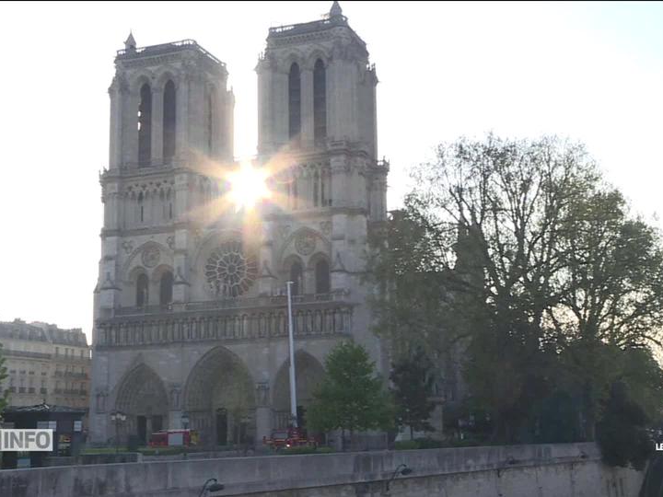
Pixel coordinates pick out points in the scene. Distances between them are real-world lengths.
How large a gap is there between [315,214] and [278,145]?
5642mm

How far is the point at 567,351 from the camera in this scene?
41645 millimetres

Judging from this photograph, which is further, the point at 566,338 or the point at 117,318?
the point at 117,318

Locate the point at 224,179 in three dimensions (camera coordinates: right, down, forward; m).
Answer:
(-7.51, -4.80, 72.03)

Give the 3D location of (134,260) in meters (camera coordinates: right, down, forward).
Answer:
(-13.80, 0.87, 72.25)

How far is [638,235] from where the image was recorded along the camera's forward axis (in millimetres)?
42537

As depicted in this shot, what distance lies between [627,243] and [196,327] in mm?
34093

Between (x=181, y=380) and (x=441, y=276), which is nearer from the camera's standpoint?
(x=441, y=276)

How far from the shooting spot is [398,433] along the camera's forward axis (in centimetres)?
5926

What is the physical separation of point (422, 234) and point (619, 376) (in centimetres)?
1019

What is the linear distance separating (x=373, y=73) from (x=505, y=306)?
1453 inches

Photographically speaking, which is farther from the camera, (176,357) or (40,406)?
(176,357)

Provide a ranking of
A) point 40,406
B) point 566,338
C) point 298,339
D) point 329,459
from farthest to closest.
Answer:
point 298,339 > point 566,338 > point 40,406 > point 329,459

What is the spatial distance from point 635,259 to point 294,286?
3083 cm

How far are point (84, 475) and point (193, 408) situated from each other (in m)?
51.4

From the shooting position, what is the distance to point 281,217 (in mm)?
68578

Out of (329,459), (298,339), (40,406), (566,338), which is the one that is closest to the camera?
(329,459)

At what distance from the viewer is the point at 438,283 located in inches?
1708

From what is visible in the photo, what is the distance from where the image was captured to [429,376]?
56.6 metres

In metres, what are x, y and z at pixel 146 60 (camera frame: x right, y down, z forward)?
(-13.30, -13.57, 74.19)

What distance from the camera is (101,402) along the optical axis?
69.9m

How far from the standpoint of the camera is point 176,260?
6992 centimetres

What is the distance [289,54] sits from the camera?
70.6 metres
